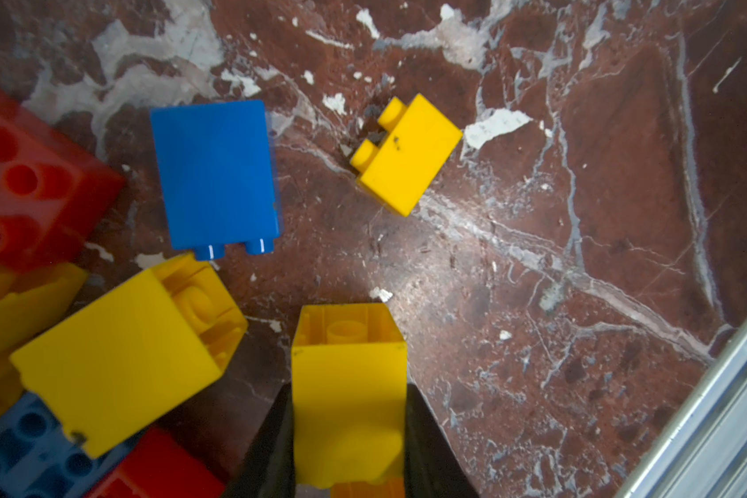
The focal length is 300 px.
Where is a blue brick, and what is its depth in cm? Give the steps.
Position in the image: (210, 139)
Edges: (162, 186), (273, 173)
Apparent span = √((273 - 162)² + (186 - 173)²) = 112 px
Physical span ≈ 3.2 cm
Depth = focal length × physical span / apparent span = 300 × 3.2 / 112 = 8.6 cm
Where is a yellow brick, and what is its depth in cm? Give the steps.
Position in the image: (149, 344)
Edges: (100, 299), (171, 409)
Apparent span = √((171 - 100)² + (409 - 299)²) = 131 px
Physical span ≈ 3.2 cm
Depth = focal length × physical span / apparent span = 300 × 3.2 / 131 = 7.3 cm
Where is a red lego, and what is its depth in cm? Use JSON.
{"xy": [22, 193], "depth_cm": 7.6}
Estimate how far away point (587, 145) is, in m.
0.120
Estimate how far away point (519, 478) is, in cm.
13.1
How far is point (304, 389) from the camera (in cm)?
8.1
